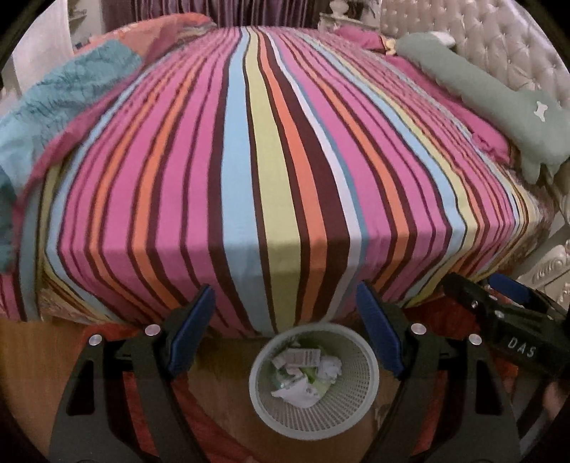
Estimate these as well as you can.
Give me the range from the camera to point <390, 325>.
7.7cm.
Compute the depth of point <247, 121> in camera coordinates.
26.5cm.
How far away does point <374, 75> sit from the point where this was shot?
47.3cm.
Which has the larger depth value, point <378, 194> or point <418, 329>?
Point <378, 194>.
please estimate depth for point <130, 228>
18.2cm.
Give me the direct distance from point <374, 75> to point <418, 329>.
66.4cm.
